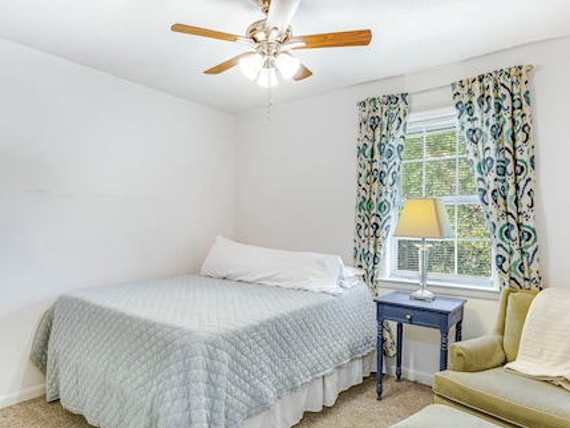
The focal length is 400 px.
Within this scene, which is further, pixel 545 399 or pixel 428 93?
pixel 428 93

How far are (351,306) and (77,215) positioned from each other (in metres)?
2.11

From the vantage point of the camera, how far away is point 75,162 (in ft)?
9.25

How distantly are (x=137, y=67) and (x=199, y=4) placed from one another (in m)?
1.04

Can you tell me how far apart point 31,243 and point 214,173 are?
1.92m

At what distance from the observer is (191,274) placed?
12.1 ft

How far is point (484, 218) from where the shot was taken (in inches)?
116

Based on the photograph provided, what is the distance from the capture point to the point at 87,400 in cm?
210

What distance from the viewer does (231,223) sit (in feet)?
14.0

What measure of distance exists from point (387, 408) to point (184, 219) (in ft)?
7.48

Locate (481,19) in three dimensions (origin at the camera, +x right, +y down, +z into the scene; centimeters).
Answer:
(109, -109, 246)

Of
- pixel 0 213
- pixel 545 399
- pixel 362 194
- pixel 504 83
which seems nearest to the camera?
pixel 545 399

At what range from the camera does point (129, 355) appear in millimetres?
1919

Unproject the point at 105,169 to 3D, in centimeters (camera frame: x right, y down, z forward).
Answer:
(-142, -35, 303)

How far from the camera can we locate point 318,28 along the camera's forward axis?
8.11 ft

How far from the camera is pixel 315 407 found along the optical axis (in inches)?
97.8

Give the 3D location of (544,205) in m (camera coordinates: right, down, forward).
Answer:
(1.61, -0.05, 2.73)

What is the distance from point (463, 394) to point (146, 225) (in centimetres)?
256

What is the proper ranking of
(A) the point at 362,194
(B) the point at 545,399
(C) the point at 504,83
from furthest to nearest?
(A) the point at 362,194, (C) the point at 504,83, (B) the point at 545,399

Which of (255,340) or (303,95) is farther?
(303,95)

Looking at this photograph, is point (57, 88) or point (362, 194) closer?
point (57, 88)

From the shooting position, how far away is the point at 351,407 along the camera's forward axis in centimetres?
267

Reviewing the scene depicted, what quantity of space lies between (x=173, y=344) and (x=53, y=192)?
165cm
